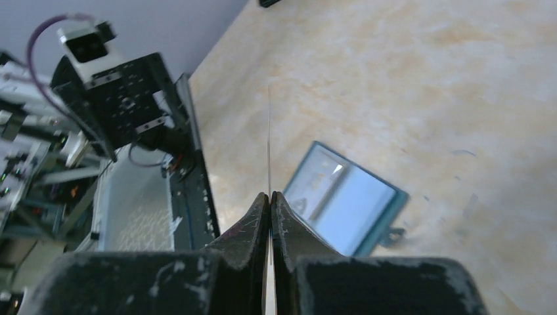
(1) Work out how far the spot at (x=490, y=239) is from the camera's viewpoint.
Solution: 247 millimetres
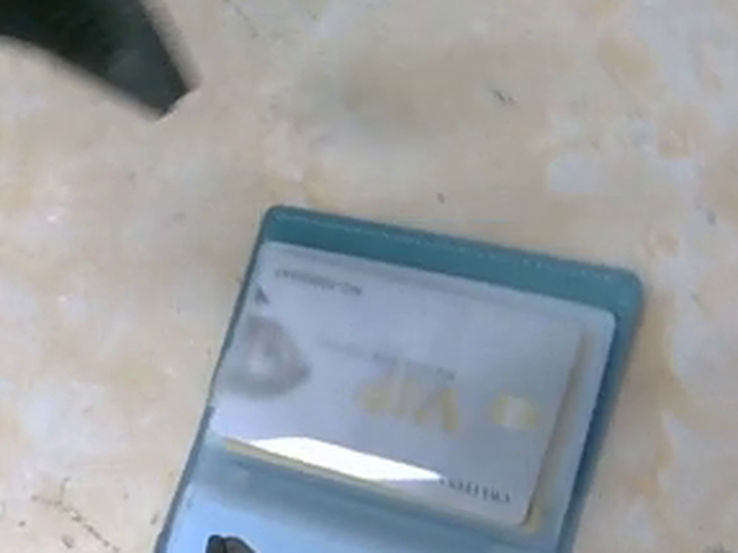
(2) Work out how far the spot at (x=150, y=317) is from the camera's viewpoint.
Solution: 331 millimetres
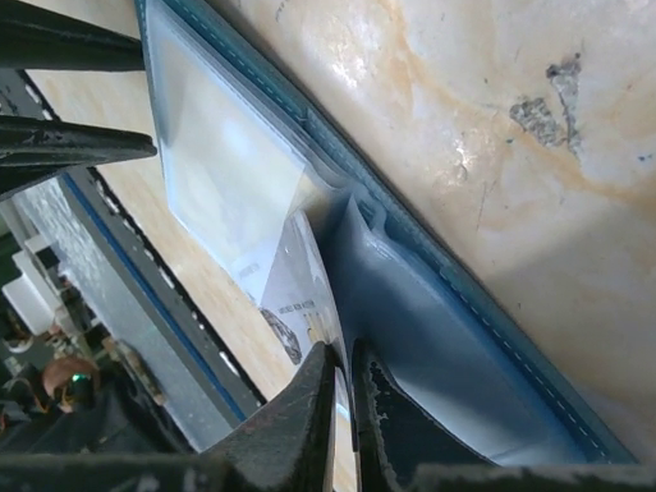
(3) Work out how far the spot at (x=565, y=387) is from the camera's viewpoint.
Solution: 100 millimetres
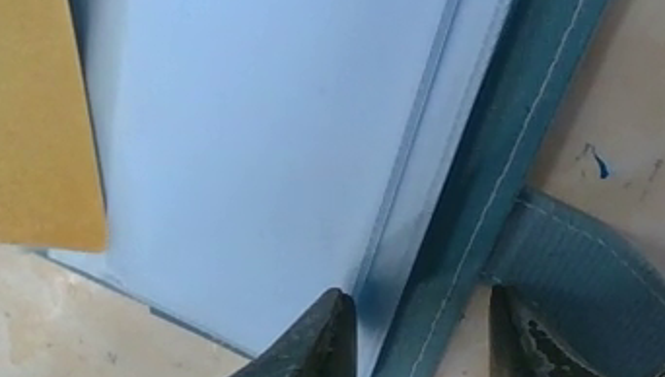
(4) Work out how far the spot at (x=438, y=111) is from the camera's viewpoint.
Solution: 126 millimetres
